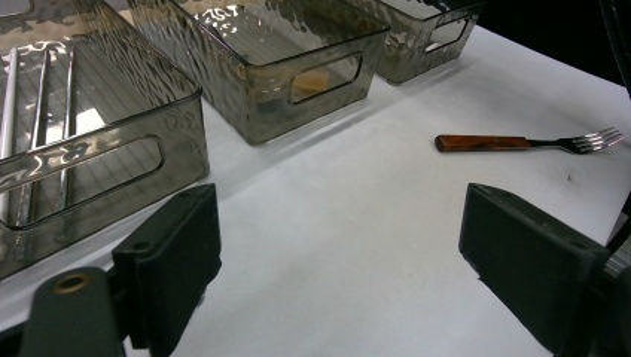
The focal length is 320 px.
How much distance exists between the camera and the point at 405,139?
1.025 ft

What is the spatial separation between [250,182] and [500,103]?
314 millimetres

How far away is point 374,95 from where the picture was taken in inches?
13.95

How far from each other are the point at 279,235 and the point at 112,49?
0.244 meters

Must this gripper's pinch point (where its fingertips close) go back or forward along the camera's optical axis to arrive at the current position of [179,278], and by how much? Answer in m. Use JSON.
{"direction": "back", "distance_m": 0.041}

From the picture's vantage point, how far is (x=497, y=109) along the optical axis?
371 mm

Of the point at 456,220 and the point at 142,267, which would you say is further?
the point at 456,220

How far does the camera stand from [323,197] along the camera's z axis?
0.251 meters

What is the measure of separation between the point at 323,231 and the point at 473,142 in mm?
180

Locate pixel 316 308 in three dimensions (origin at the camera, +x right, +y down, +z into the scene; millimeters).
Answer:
(0, 78, 194)

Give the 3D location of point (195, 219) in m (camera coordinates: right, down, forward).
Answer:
(-0.031, 0.010, 0.082)

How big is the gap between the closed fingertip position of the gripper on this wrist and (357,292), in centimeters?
11.2

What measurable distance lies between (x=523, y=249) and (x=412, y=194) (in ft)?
0.637

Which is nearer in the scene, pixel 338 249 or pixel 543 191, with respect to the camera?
pixel 338 249

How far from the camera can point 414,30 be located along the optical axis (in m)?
0.325

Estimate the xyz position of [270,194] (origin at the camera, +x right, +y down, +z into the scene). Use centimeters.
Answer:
(-3.4, 1.2, 24.6)

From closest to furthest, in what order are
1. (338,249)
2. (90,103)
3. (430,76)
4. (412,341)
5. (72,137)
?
(72,137), (412,341), (338,249), (90,103), (430,76)

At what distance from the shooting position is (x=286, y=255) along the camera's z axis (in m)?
0.215

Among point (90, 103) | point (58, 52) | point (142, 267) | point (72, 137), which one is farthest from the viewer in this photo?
point (58, 52)

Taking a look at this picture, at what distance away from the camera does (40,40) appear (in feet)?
1.092

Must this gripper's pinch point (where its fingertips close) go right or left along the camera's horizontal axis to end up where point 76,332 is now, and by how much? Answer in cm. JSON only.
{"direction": "left", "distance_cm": 4.6}

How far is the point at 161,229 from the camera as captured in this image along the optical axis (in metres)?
0.072

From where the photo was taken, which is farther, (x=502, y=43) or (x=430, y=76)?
(x=502, y=43)

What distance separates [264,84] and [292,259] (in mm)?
126

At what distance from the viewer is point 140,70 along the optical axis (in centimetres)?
26.5

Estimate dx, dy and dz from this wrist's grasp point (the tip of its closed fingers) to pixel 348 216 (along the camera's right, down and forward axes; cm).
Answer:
(1.6, 2.1, 12.9)

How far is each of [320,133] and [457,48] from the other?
0.826 feet
